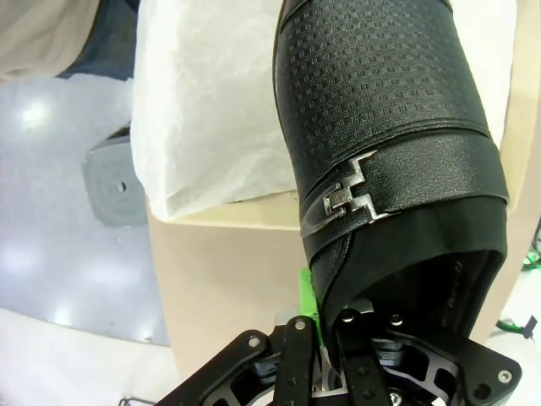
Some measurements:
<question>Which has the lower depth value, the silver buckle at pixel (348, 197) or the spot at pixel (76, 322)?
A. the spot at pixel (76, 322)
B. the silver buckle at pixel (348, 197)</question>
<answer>B</answer>
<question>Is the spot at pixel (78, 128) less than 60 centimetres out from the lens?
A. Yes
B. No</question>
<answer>B</answer>
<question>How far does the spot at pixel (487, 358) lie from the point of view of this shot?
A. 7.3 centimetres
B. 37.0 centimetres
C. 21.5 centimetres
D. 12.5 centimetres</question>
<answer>A</answer>
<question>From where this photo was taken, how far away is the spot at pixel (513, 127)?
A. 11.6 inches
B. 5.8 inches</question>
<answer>A</answer>
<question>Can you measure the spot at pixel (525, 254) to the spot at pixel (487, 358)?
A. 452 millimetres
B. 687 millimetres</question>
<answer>A</answer>
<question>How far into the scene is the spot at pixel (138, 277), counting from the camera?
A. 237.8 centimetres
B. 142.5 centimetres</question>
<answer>B</answer>
